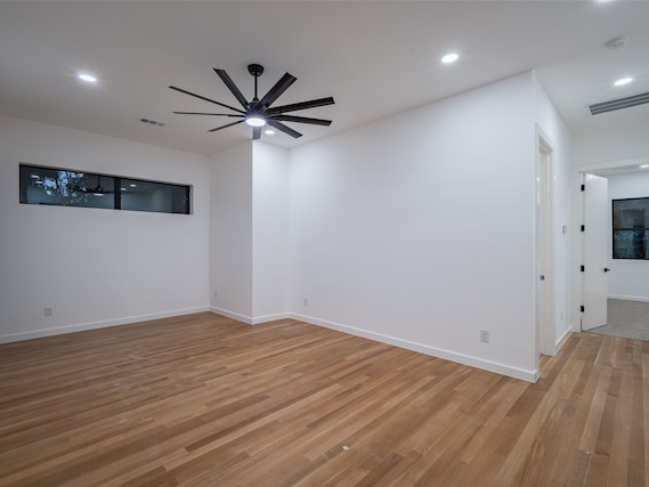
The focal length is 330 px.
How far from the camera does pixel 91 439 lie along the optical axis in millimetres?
2242

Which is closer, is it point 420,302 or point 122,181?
point 420,302

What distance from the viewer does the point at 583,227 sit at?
499 centimetres

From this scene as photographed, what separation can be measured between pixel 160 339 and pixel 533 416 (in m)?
4.40

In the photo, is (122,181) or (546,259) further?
(122,181)

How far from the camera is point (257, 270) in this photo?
5.45 m

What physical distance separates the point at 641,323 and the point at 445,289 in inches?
163

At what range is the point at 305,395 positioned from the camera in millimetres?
2909

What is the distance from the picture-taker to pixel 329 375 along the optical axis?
333cm

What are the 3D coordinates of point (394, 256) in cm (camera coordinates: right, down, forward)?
(91, 16, 431)

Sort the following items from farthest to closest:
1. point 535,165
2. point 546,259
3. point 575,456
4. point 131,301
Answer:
1. point 131,301
2. point 546,259
3. point 535,165
4. point 575,456

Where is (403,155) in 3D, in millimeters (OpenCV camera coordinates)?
(1014, -1134, 4236)

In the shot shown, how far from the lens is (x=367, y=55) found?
2956 millimetres

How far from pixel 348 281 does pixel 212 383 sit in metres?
2.43

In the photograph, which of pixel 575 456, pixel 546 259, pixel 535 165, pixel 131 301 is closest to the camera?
pixel 575 456

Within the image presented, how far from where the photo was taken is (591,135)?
16.1 ft

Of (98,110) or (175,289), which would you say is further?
(175,289)

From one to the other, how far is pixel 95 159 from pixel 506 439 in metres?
6.24

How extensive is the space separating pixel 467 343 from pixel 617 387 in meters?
1.31

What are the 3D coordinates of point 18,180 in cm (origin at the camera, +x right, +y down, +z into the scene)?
(-425, -87, 451)

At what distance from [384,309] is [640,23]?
3.57 meters

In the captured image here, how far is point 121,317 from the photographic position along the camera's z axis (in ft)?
17.6

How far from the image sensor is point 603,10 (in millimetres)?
2369
